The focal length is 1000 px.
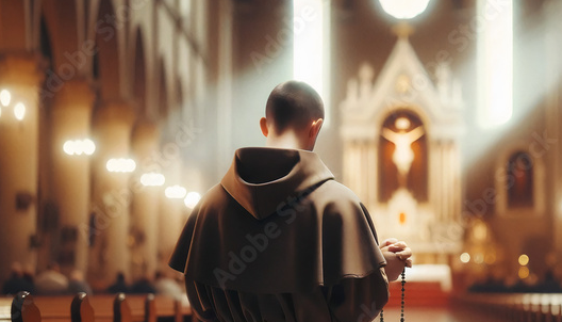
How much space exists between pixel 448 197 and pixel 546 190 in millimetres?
3137

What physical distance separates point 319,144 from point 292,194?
29.7 metres

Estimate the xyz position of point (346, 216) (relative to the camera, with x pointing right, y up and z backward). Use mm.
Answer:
(187, -160, -2847)

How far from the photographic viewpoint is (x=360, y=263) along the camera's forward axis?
2.79 m

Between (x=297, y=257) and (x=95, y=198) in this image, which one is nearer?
(x=297, y=257)

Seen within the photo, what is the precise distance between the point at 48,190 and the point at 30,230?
6376mm

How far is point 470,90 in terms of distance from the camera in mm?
32776

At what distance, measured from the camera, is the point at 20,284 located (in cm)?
1281

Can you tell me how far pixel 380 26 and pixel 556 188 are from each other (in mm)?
7996

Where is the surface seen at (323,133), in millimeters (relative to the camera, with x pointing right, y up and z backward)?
(1402, 902, -33214)

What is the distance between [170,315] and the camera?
24.0ft

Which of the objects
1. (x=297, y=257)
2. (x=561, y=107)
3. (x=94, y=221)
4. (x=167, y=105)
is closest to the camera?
(x=297, y=257)

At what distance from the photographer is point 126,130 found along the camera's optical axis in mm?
19522

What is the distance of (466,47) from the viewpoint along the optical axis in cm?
3305

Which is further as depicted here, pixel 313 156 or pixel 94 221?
pixel 94 221

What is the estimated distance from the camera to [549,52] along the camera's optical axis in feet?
104

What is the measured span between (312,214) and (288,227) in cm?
8

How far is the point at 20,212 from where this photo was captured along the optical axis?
14431 millimetres

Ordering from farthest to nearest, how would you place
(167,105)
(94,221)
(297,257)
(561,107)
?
(561,107)
(167,105)
(94,221)
(297,257)

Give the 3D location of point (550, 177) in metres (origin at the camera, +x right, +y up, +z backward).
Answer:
(8.57, -0.52, -31.15)

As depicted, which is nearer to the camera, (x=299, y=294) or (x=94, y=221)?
(x=299, y=294)

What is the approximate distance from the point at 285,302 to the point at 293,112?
557 mm

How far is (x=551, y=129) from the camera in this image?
1226 inches
